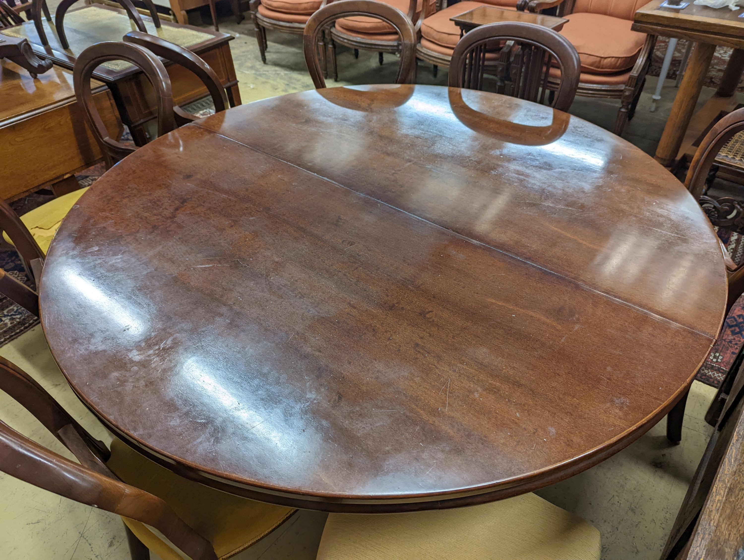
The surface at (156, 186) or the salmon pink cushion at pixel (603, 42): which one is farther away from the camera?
The salmon pink cushion at pixel (603, 42)
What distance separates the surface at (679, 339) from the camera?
Around 145 centimeters
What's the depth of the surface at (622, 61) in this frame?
Around 334 centimeters
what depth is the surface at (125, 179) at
Around 193 centimeters
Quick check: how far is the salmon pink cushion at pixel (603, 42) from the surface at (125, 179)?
Around 276 centimeters
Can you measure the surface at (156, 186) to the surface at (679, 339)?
Around 153 centimeters
